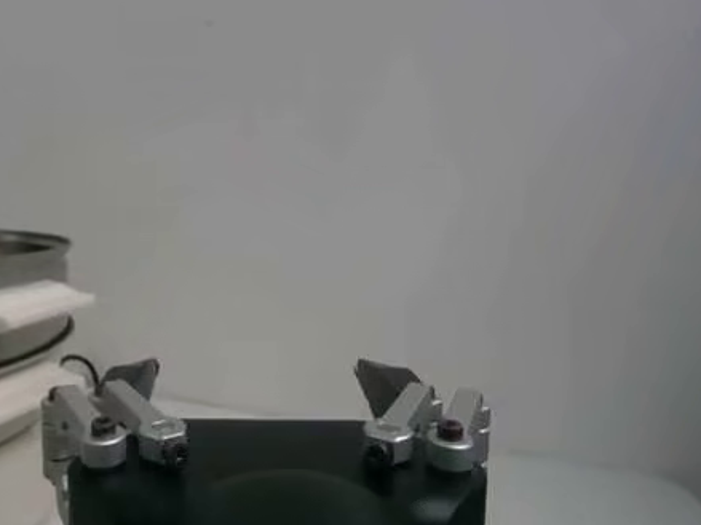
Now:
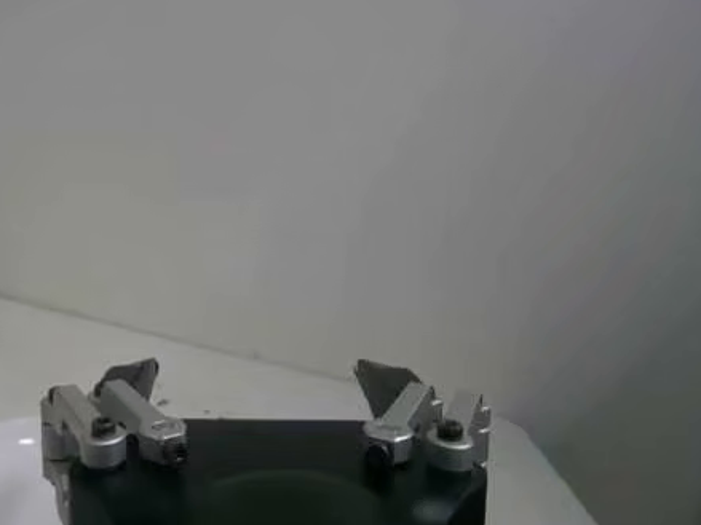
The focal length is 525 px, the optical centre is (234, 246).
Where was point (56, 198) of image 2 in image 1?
[169, 296]
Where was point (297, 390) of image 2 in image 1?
hidden
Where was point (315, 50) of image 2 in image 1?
[400, 132]
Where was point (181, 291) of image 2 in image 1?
[298, 372]
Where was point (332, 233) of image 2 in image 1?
[442, 304]
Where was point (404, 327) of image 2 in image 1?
[531, 391]
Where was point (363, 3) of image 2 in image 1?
[441, 83]
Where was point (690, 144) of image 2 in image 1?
out of view
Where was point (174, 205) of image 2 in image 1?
[282, 292]
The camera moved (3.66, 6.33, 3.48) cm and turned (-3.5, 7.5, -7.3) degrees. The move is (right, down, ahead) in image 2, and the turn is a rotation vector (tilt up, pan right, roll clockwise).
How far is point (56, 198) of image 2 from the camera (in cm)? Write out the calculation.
Match in image 1: (169, 296)
Lens distortion: small
Corrected for the turn = (169, 296) rotated by (3.5, -7.5, 7.3) degrees = (94, 251)
Parallax in y = 251 − 198 = 53 px
Pixels from centre = 251 − 246 = 5 px
Depth = (focal length × move down − pixels from centre × move ahead) / parallax = (525 × 6.33 − 5 × 3.48) / 53 = (3323.25 − 17.4) / 53 = 3305.85 / 53 = 62.4 cm
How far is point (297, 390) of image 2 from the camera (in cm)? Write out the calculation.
Match in image 1: hidden, so can't triangulate
Depth ≈ 51.9 cm
